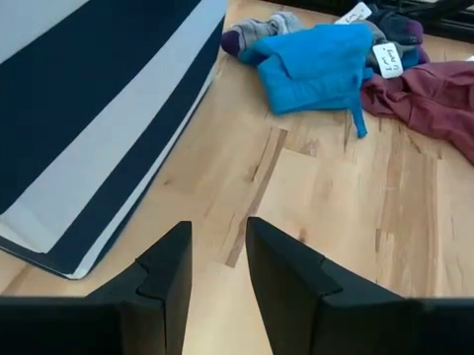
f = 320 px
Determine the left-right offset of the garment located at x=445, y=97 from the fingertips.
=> I'd say 30.2 centimetres right.
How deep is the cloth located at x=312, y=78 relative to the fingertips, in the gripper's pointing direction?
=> 32.7 centimetres.
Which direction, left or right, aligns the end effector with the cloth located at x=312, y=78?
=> Right, I think.
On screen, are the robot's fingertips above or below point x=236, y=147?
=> The robot's fingertips appear below point x=236, y=147 in the photo.
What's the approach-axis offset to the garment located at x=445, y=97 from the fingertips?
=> I'd say 30.9 centimetres.
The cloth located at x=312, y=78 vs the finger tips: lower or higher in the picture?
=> The cloth located at x=312, y=78 is higher in the picture.
